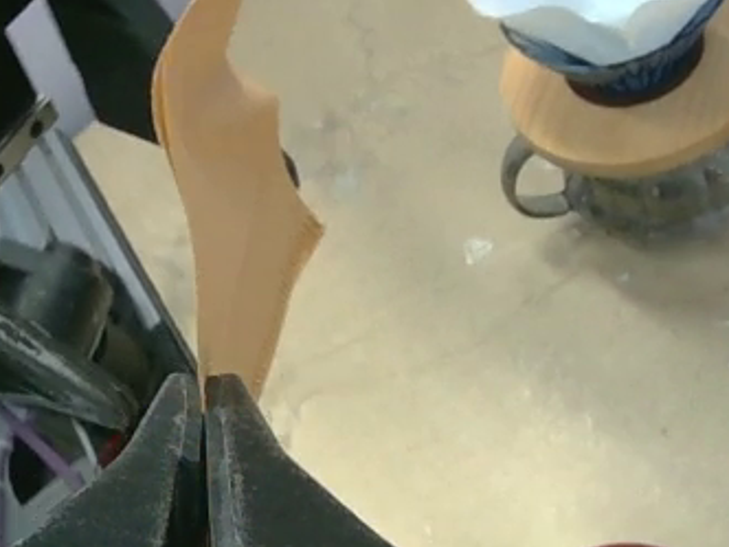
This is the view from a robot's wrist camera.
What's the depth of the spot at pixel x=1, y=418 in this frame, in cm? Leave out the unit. 62.3
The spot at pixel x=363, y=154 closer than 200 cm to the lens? yes
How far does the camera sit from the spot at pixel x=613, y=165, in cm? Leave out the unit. 43.9
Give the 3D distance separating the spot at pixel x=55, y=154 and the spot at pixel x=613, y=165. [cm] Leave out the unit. 48.8
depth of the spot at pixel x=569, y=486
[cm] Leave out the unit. 48.8
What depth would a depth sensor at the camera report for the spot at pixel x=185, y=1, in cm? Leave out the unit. 78.6
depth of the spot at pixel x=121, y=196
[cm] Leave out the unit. 71.7
